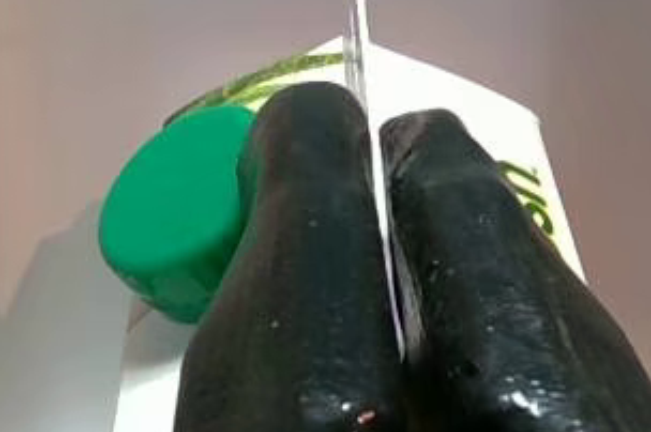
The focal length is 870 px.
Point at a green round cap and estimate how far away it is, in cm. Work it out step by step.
Position in the image: (174, 204)
Edge pixels: (139, 291), (223, 105)
Apparent span = sqrt((223 - 139)^2 + (291 - 105)^2) = 204 px
Real span: about 2.5 cm
Depth = focal length * real span / apparent span = 870 * 2.5 / 204 = 10.7 cm
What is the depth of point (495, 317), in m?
0.062
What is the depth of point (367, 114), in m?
0.105
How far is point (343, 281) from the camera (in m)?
0.064
